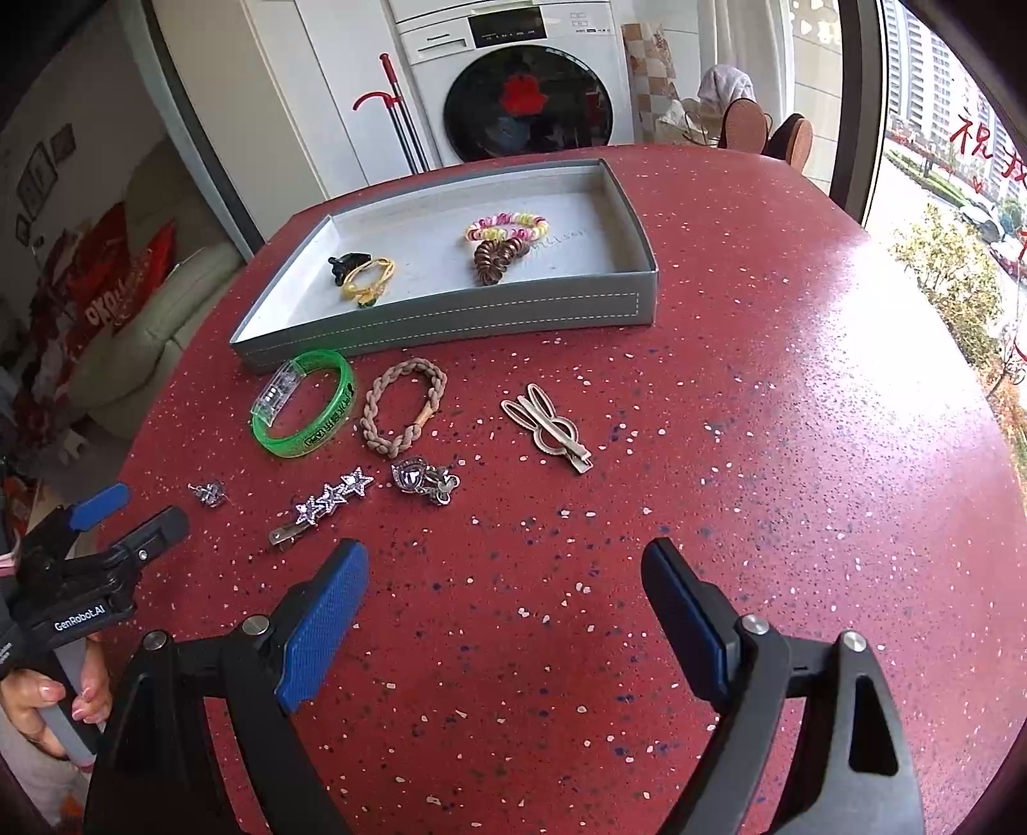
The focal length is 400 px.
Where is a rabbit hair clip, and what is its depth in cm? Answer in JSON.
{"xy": [546, 428], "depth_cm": 17.8}
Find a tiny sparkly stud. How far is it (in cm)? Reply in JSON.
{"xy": [209, 493], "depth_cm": 19.8}
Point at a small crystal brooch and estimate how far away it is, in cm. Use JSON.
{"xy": [425, 480], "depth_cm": 17.5}
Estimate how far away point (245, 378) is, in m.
0.267
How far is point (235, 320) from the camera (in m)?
0.346
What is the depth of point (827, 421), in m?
0.149
